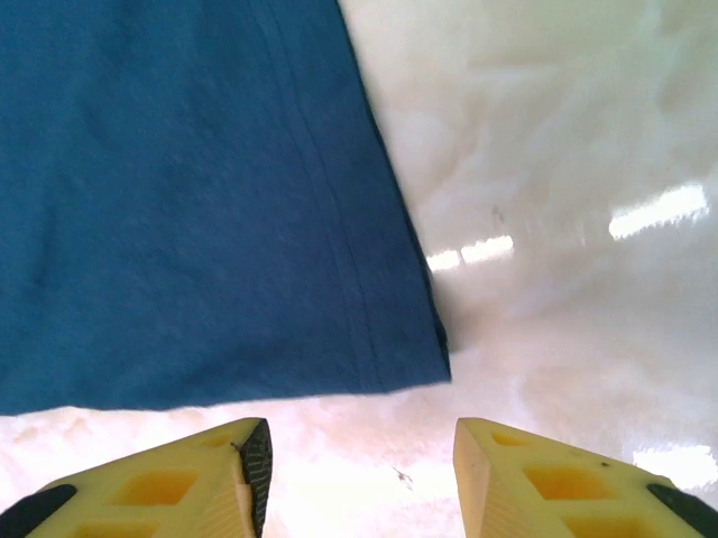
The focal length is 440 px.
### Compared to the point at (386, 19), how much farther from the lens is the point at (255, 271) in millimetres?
26 millimeters

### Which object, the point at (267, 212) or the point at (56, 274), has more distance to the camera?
the point at (56, 274)

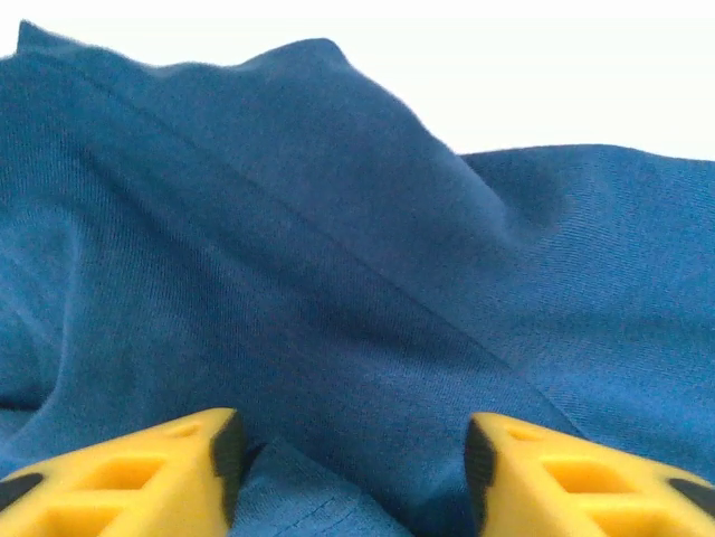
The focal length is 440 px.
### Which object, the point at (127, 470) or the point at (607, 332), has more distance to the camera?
the point at (607, 332)

